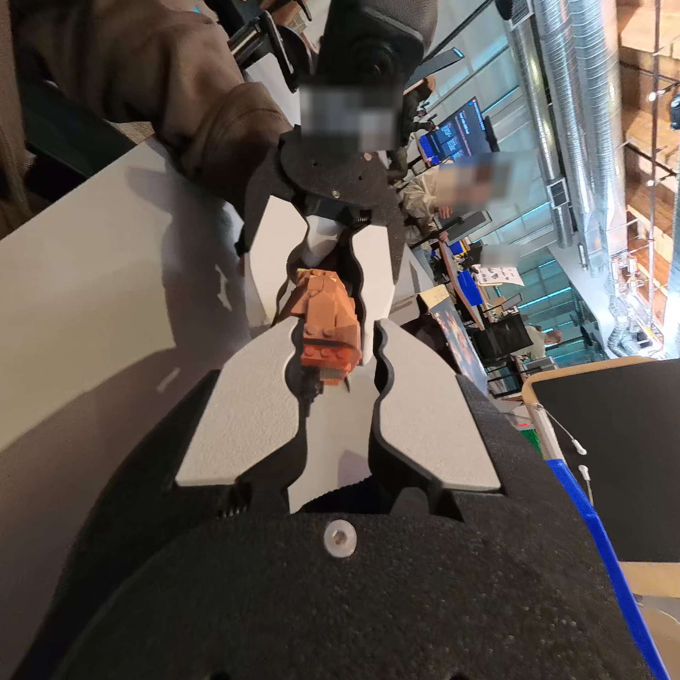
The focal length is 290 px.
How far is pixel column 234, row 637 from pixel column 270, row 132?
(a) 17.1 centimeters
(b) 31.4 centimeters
b
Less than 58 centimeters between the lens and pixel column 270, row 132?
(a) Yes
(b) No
a
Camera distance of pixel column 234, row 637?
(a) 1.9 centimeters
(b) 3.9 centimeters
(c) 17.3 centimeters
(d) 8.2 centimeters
b
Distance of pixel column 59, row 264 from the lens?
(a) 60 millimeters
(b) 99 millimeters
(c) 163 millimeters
c
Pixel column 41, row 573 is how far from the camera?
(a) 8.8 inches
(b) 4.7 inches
b
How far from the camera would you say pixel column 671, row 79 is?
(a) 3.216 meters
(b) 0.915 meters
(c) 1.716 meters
a
